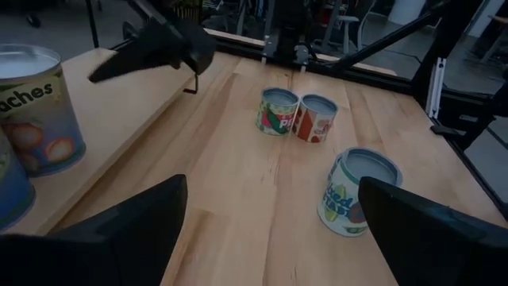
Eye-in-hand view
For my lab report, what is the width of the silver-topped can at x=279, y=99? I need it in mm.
Roughly 57 mm

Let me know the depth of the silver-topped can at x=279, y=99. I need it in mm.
Roughly 435 mm

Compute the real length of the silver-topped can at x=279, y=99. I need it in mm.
Roughly 80 mm

